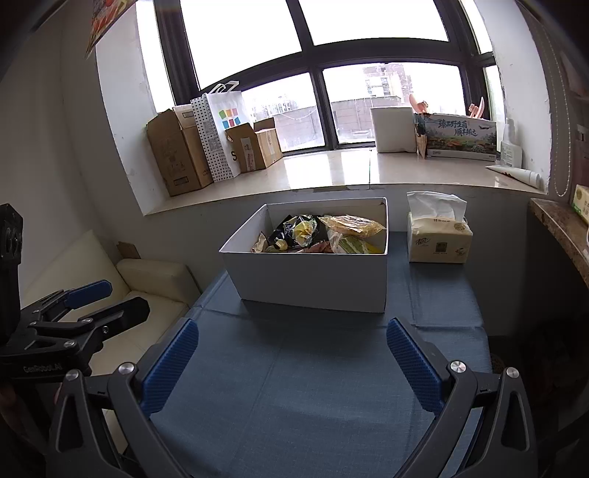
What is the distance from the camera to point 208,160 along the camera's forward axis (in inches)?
34.59

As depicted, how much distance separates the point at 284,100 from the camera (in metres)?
0.919

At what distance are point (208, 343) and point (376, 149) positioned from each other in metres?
0.902

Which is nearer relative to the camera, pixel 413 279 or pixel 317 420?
pixel 317 420

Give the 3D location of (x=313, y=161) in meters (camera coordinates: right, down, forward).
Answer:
(0.087, -0.353, 0.808)

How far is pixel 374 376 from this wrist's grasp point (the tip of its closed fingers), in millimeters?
219

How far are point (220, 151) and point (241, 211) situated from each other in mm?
392

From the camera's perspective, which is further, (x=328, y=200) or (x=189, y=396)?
(x=328, y=200)

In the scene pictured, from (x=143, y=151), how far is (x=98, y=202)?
49.7 centimetres

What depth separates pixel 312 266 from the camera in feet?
1.109

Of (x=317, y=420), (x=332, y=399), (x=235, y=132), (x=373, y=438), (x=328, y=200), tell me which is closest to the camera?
(x=373, y=438)

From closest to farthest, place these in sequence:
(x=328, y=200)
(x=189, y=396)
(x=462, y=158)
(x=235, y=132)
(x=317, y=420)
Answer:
(x=317, y=420) < (x=189, y=396) < (x=328, y=200) < (x=462, y=158) < (x=235, y=132)

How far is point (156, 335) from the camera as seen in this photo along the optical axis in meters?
0.766

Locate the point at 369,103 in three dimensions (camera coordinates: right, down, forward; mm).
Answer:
(357, -686, 811)

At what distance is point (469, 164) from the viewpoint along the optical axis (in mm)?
518

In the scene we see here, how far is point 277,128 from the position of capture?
1017 millimetres

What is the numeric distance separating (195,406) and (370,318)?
315mm

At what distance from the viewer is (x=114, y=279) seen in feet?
3.413

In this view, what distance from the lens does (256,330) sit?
383mm

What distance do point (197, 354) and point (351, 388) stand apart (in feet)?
0.887

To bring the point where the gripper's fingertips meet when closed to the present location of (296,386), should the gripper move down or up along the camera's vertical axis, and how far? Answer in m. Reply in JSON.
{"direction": "down", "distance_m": 0.148}

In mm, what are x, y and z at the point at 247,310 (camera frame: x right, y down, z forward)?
(-83, 109, 431)

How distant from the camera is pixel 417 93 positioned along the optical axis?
2.280ft

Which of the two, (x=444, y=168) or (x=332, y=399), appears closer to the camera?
(x=332, y=399)

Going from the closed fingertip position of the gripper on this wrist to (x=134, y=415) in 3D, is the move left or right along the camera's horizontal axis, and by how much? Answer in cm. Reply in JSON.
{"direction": "left", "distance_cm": 4.8}

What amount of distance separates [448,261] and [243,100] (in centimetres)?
111.5

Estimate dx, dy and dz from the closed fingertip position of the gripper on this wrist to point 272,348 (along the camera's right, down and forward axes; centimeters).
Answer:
(-2.9, 11.5, 21.6)
